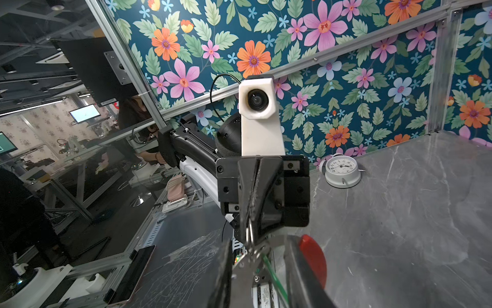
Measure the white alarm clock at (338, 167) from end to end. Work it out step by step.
Physical span ≈ 12.2 cm
Opposite edges: (332, 156), (351, 187)
Span in the image = √((351 − 332)² + (187 − 156)²) = 36 px
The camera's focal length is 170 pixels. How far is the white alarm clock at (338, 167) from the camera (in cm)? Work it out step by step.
Distance from the camera = focal length × physical span ÷ span in the image = 170 × 12.2 ÷ 36 = 57.6 cm
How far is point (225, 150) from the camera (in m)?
0.276
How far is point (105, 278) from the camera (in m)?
0.595
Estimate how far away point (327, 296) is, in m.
0.063
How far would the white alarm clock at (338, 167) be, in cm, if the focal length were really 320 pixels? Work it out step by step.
Distance from the camera = focal length × physical span ÷ span in the image = 320 × 12.2 ÷ 36 = 108.4 cm
